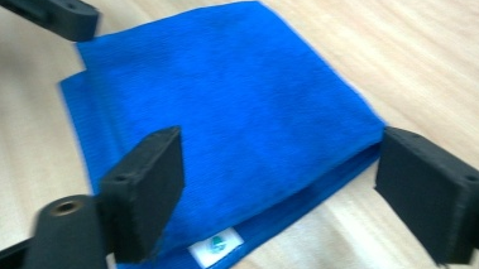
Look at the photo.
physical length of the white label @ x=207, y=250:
2.2 cm.
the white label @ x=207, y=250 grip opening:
1.0 cm.
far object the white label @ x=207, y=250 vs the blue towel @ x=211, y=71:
The blue towel.
